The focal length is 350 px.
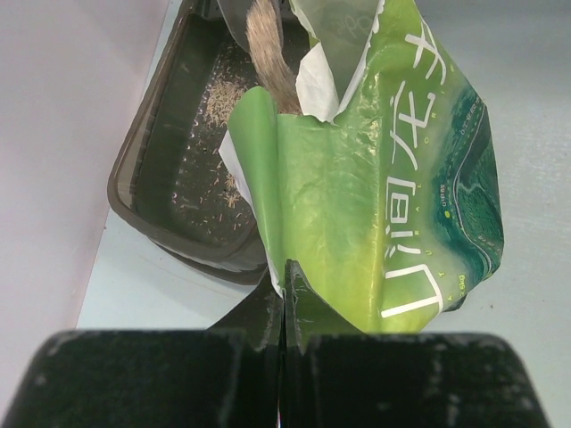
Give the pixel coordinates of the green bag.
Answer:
(375, 178)

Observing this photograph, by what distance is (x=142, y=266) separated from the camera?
20.38 inches

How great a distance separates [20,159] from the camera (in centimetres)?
45.1

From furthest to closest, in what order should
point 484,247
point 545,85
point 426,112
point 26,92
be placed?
point 26,92
point 545,85
point 484,247
point 426,112

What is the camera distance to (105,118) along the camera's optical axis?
0.534 m

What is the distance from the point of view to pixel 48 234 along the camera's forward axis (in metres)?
0.507

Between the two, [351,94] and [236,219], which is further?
[236,219]

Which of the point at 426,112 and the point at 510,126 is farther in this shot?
the point at 510,126

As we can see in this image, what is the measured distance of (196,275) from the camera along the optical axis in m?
0.470

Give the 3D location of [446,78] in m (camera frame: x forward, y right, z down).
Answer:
(0.194, 0.089, -0.078)

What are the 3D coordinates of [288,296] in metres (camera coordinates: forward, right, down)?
(0.101, 0.000, 0.023)

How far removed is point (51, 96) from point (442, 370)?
57.3 cm

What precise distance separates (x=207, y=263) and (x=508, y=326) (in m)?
0.282

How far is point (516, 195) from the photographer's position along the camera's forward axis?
0.320 meters

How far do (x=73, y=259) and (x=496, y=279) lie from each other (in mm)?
582

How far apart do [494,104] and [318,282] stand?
0.292 metres

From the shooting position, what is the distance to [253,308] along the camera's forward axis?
91mm

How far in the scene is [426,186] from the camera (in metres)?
0.209
